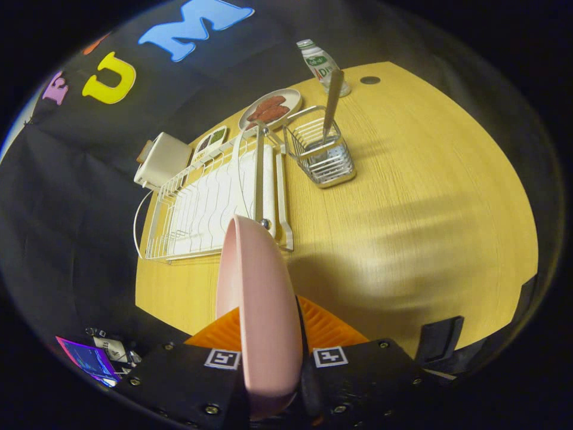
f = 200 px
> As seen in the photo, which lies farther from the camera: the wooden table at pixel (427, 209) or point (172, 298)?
point (172, 298)
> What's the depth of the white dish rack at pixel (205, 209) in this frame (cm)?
About 43.5 cm.
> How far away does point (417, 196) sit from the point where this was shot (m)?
0.214 m, roughly.
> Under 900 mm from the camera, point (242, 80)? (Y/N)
Y
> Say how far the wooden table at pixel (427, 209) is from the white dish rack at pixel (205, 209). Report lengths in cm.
I'd say 43.6 cm.
